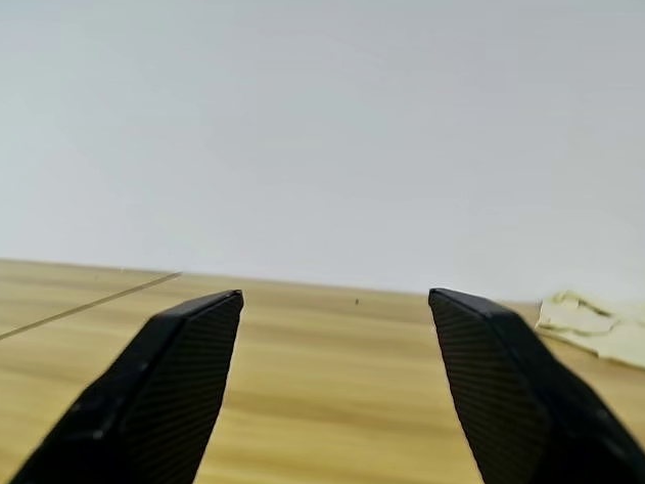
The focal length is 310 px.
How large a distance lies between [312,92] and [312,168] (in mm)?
130

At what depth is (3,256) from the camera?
0.736 meters

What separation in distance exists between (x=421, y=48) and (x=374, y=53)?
0.077 m

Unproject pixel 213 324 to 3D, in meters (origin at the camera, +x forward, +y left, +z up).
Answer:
(0.080, 0.028, -0.022)

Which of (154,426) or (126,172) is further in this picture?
(126,172)

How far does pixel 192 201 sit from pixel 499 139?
586mm

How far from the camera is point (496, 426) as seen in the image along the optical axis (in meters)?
0.061

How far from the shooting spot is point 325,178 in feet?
1.950

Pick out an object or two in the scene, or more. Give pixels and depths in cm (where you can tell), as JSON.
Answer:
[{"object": "plain pale wall", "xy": [322, 129], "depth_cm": 57.9}, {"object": "wooden worktop", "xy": [332, 405]}]

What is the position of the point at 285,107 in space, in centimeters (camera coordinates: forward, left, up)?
(58.5, 6.7, 24.4)

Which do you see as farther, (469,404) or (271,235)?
(271,235)

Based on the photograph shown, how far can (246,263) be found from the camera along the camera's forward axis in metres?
0.660

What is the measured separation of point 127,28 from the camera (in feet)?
1.988

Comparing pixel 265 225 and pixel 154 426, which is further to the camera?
pixel 265 225

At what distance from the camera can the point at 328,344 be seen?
1.405 feet

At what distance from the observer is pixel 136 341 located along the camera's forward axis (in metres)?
0.063

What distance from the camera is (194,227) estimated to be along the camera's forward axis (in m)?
0.658

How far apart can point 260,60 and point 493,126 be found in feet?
1.392
